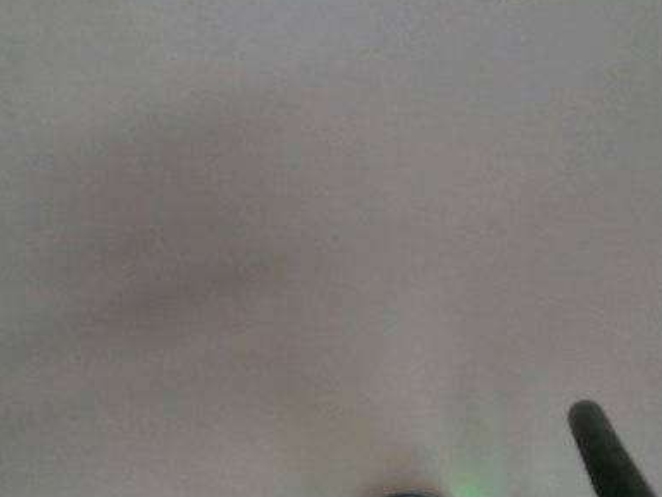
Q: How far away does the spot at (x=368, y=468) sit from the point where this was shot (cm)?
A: It's roughly 70.7 centimetres from the lens.
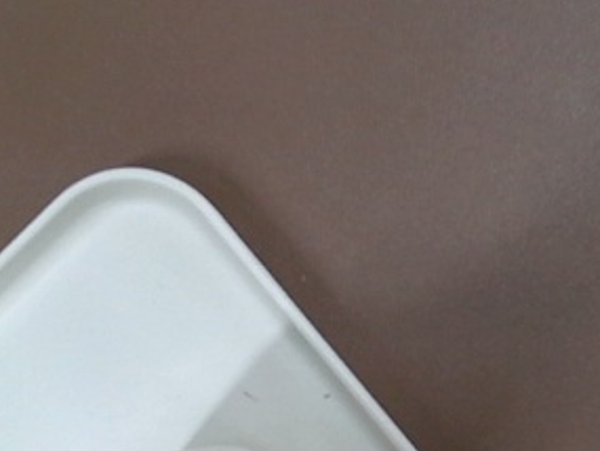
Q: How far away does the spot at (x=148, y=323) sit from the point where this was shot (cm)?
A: It's roughly 24.6 centimetres from the lens.
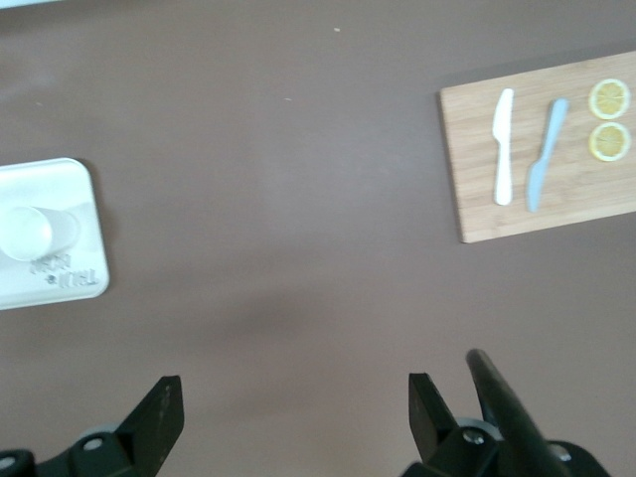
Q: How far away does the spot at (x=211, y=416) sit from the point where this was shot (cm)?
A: It's roughly 63.8 centimetres from the lens.
